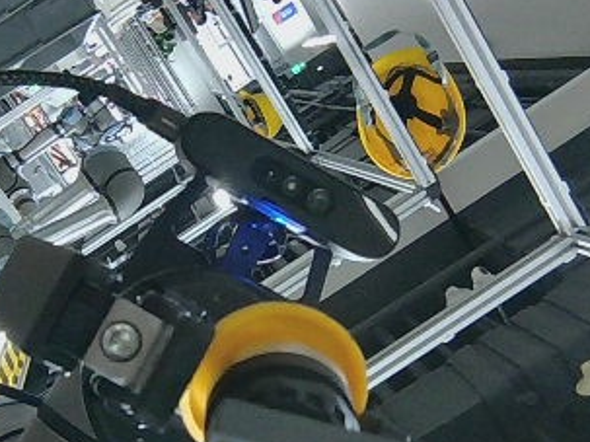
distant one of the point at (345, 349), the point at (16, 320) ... the point at (16, 320)
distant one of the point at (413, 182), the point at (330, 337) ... the point at (413, 182)
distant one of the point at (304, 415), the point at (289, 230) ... the point at (289, 230)
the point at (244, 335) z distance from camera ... 7 inches
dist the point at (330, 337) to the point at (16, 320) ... 3 inches
